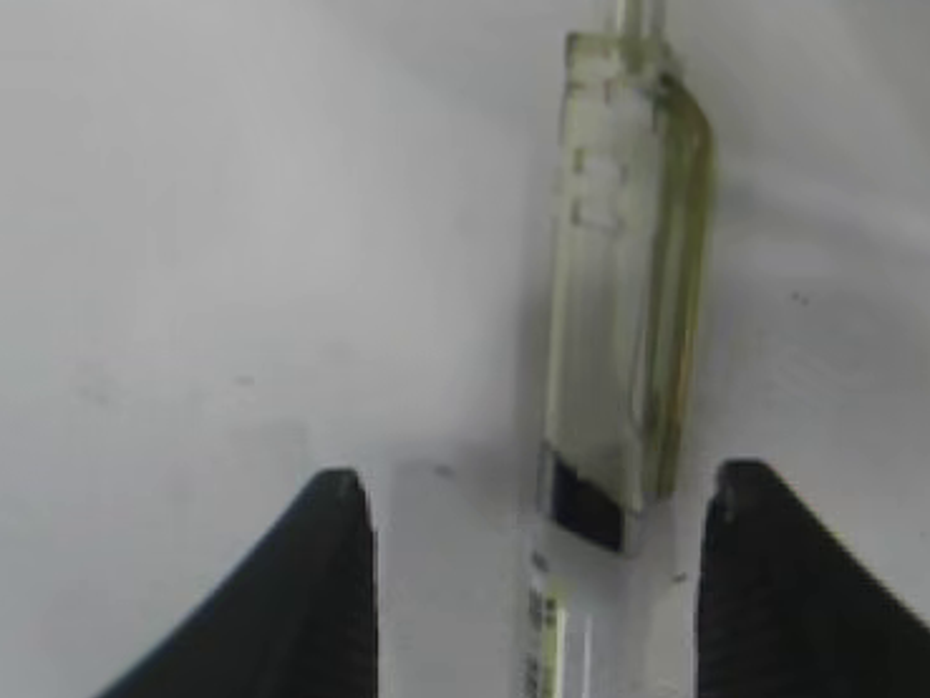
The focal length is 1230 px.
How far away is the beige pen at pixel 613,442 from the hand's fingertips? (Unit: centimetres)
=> ~1.1 cm
